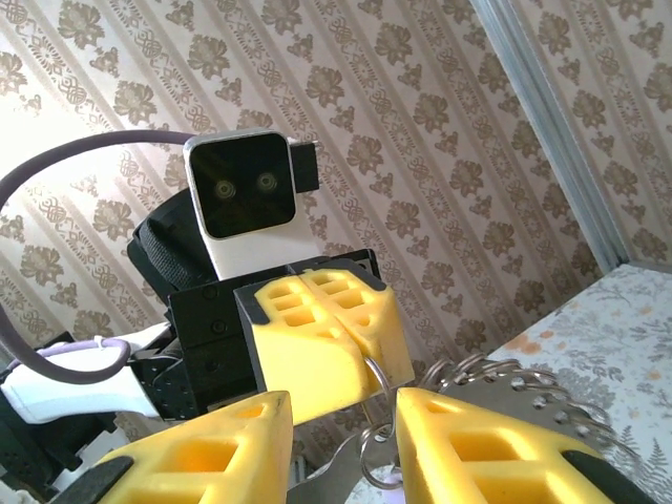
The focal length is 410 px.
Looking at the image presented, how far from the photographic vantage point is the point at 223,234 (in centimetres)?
17.8

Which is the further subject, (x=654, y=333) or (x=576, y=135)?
(x=576, y=135)

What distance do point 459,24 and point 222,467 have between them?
814 mm

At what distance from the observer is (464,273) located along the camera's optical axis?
789 millimetres

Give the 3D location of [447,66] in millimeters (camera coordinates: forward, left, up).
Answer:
(726, -194, 329)

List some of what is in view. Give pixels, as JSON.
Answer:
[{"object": "keyring", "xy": [370, 370]}]

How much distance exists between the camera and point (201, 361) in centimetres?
17.2

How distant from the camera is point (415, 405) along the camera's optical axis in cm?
7.9

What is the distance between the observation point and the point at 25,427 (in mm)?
370

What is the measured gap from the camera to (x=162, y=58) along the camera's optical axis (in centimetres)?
65.8

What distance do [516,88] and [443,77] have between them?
139 millimetres

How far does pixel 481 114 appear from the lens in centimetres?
74.7

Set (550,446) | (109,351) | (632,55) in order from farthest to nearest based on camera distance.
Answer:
(632,55), (109,351), (550,446)

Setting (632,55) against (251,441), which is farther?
(632,55)

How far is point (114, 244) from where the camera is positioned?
690 millimetres

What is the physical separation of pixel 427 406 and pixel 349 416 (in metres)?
0.773

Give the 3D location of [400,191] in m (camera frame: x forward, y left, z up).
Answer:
(0.748, -0.112, 0.109)

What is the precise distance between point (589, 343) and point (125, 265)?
2.522ft
